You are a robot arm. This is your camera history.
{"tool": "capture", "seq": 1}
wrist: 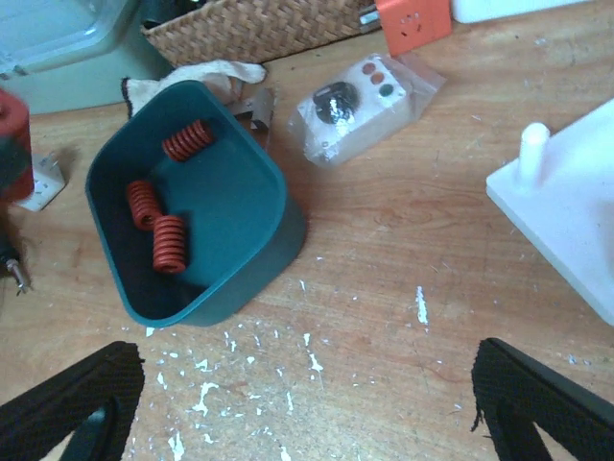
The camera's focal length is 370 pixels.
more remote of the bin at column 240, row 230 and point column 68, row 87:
Point column 68, row 87
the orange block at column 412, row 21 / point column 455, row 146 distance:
12.5 cm
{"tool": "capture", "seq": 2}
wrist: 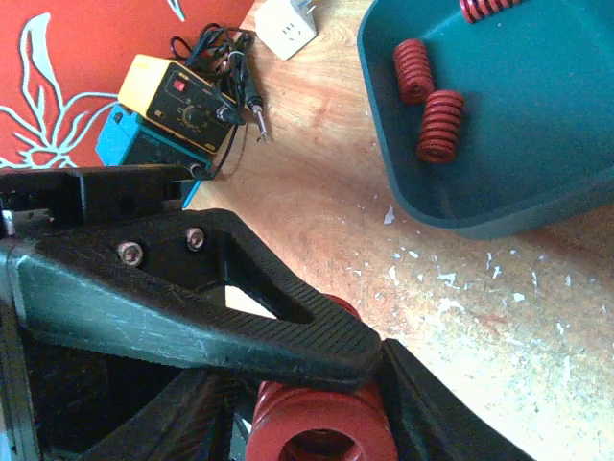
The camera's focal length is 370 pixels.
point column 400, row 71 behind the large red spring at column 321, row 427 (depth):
26.0 cm
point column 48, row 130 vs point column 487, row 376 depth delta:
36.8 cm
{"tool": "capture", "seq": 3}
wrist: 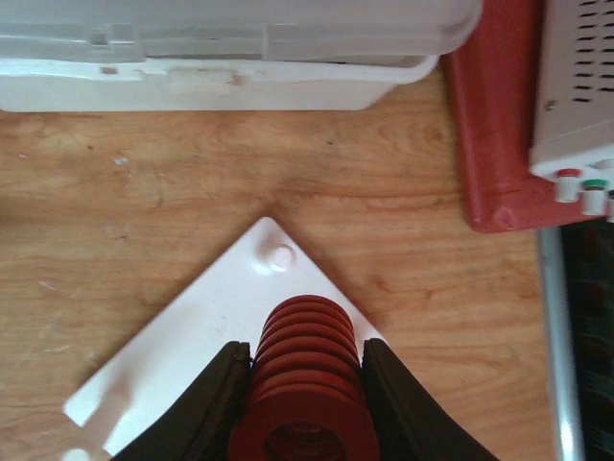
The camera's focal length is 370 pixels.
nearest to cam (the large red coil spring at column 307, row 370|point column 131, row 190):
The large red coil spring at column 307, row 370
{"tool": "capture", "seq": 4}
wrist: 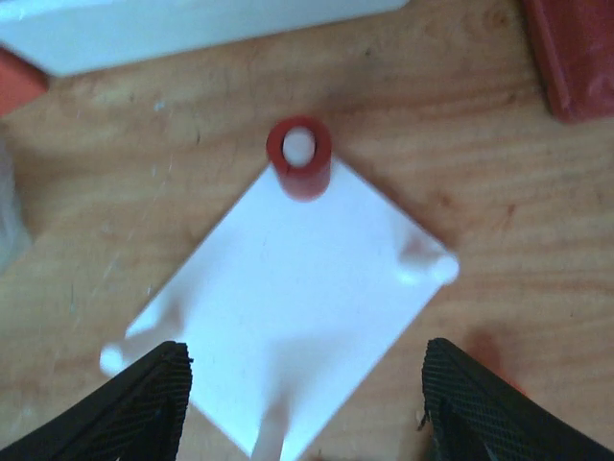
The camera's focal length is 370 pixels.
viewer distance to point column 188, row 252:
23.3 cm
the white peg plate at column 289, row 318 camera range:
21.2 cm
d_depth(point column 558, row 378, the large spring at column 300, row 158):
5.5 cm
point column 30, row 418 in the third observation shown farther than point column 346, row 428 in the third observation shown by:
13.4 cm
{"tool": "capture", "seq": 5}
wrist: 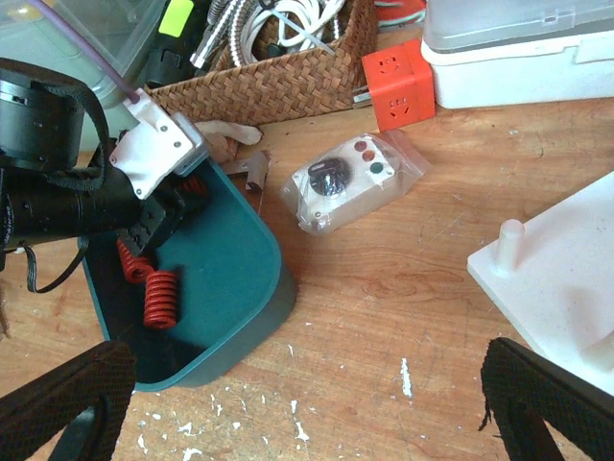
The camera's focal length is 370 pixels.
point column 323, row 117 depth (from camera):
44.3 cm
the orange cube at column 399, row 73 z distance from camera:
35.1 cm
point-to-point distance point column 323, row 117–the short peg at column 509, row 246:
27.2 cm
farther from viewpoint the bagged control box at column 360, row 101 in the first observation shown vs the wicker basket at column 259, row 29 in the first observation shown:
The wicker basket
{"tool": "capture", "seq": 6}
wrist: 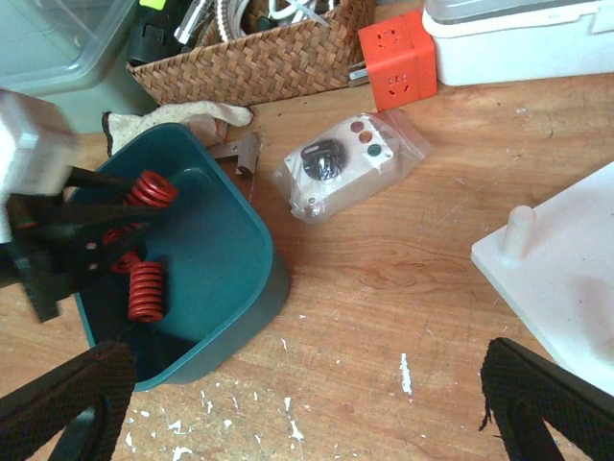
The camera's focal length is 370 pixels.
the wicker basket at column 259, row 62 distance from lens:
37.9 cm
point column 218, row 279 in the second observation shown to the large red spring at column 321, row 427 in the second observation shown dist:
6.1 cm
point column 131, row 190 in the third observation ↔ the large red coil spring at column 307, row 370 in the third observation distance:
19.5 cm
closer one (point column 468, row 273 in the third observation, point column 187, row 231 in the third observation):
Point column 187, row 231 in the third observation
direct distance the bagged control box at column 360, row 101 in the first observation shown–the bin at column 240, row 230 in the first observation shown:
15.9 cm
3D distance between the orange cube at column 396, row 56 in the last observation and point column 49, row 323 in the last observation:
44.3 cm
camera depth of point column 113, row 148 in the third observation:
23.3 cm
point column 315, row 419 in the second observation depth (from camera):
7.1 cm
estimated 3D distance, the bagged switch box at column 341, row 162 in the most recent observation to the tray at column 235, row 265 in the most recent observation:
13.6 cm
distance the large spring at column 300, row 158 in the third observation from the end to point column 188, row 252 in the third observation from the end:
11.0 cm
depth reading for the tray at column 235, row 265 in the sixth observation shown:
34.8 cm
